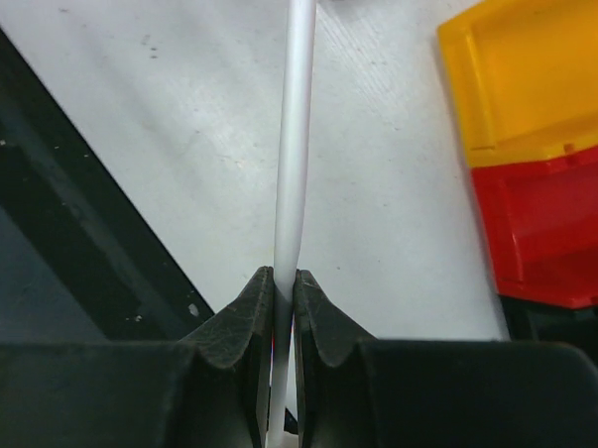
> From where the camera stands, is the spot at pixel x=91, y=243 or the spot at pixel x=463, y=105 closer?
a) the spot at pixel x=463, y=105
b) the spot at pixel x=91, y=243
a
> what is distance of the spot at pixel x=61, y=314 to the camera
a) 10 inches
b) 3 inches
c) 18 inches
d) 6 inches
c
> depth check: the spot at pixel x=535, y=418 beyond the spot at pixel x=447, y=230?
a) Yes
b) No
b
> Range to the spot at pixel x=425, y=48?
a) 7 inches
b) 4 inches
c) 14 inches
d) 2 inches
c
